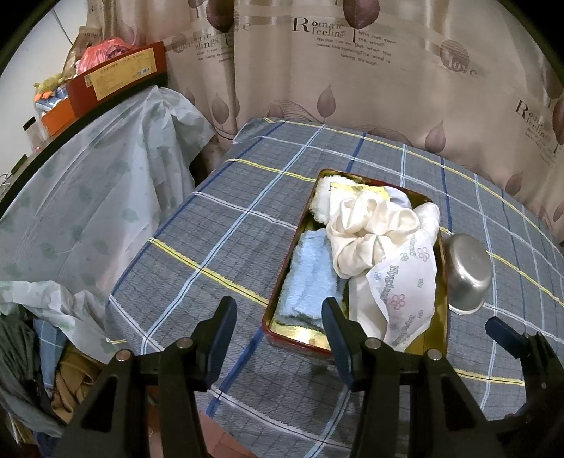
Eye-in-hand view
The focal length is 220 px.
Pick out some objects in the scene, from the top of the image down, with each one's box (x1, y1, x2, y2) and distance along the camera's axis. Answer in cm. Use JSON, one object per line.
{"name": "white fluffy cloth", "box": [310, 175, 357, 225], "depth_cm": 25.9}
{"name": "white fluffy cloth", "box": [326, 190, 420, 279], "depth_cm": 17.5}
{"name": "light blue towel", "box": [275, 228, 345, 330], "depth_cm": 20.2}
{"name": "white printed hygiene packet", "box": [366, 230, 437, 351], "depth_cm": 15.3}

